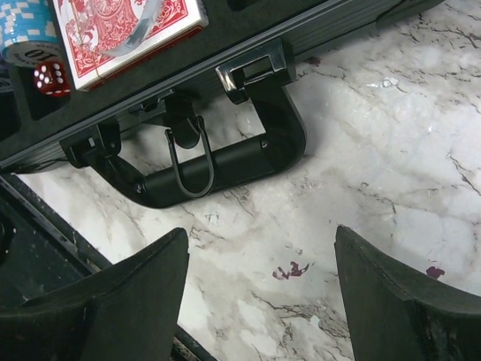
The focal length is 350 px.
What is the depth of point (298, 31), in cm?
15.7
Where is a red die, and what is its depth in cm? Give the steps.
Position in the image: (51, 81)
Edge pixels: (51, 61), (51, 95)
Size in the image = 95 - 61 = 34 px
Physical size ≈ 2.1 cm
Depth = focal length * physical size / size in the image = 350 * 2.1 / 34 = 21.6 cm
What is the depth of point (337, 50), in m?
0.197
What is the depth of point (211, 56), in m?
0.170
